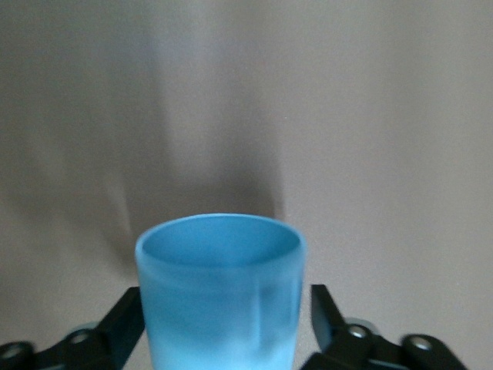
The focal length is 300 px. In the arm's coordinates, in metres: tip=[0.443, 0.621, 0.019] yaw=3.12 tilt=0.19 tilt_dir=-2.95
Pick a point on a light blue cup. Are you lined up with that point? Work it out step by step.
Light blue cup: pixel (221, 274)
Spot straight below the gripper: (228, 294)
Error right in the image ≈ -0.009 m
Error up in the image ≈ 0.032 m
Image right, in the arm's axes = (cos(yaw), sin(yaw)) = (cos(3.12), sin(3.12)) = (-1.000, 0.022)
Image up, in the arm's axes = (-sin(yaw), cos(yaw)) = (-0.022, -1.000)
Move = error right · image right + error up · image up = -0.009 · (-1.000, 0.022) + 0.032 · (-0.022, -1.000) = (0.008, -0.032) m
New position = tip + move = (0.443, 0.621) + (0.008, -0.032) = (0.451, 0.589) m
Distance to move = √(0.008² + (-0.032)²) = 0.033 m
Lined up (within 0.02 m)? 0.033 ≥ 0.02, so no
